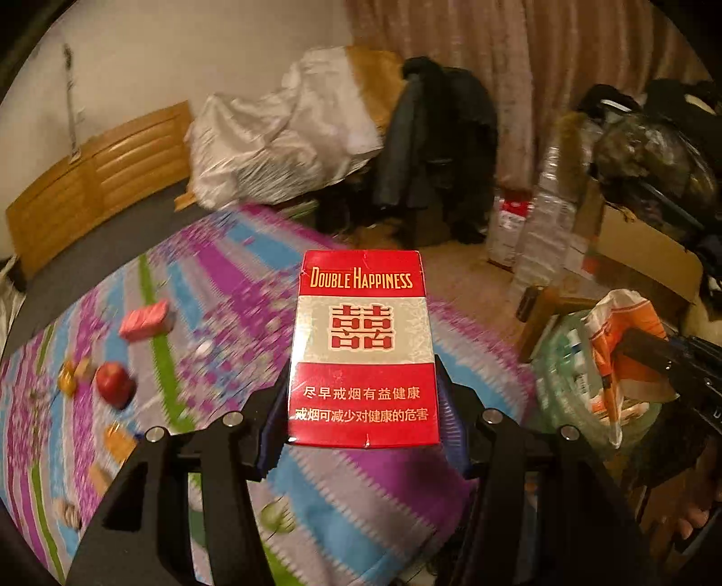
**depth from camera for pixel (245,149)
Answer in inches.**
42.2 in.

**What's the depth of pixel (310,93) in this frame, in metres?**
Looks like 1.280 m.

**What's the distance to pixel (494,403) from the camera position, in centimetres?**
I'd say 30.4 cm.

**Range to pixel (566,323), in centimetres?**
It's about 35.4 cm away.

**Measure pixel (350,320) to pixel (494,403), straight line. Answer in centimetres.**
Straight line: 28.8 cm.

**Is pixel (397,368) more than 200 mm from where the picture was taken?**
No.

